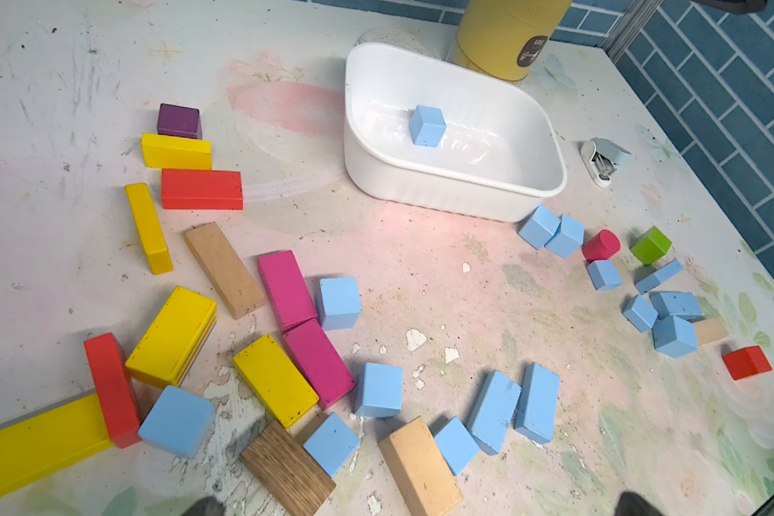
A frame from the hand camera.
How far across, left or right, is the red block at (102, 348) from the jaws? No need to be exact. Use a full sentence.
Compared with the fingertips, the red block at (102, 348) sits off to the side by 19 cm to the left.
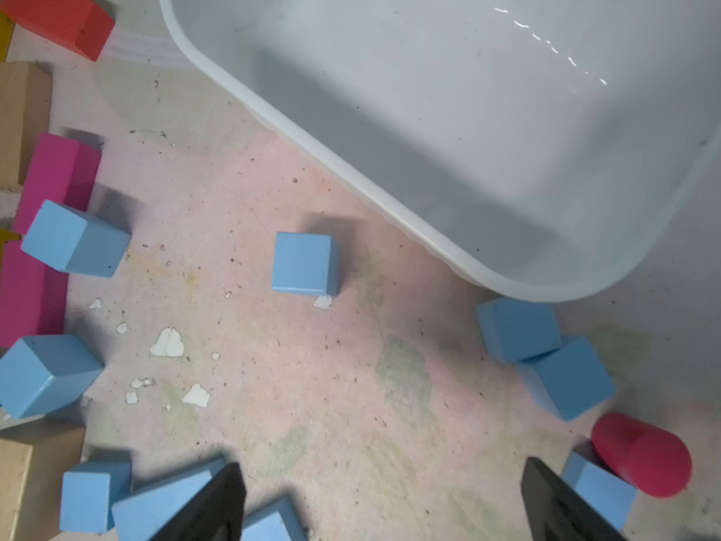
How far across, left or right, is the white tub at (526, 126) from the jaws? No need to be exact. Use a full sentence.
Compared with the fingertips, the white tub at (526, 126) sits off to the side by 9 cm to the right.
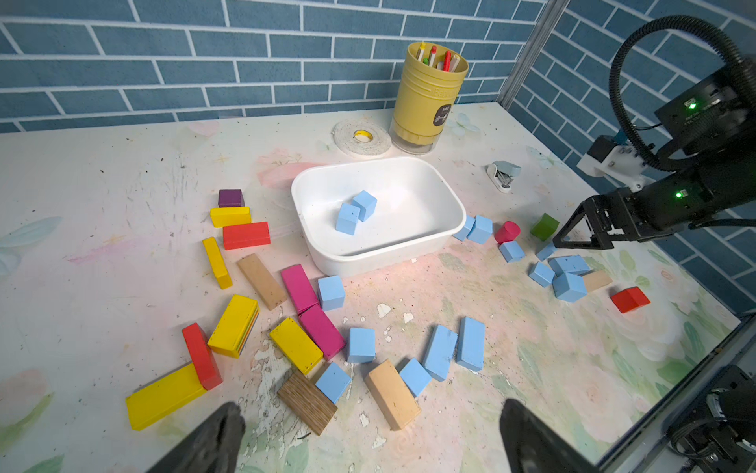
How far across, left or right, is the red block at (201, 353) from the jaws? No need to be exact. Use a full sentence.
Compared with the fingertips, the red block at (201, 353) sits off to the side by 17 cm to the left.
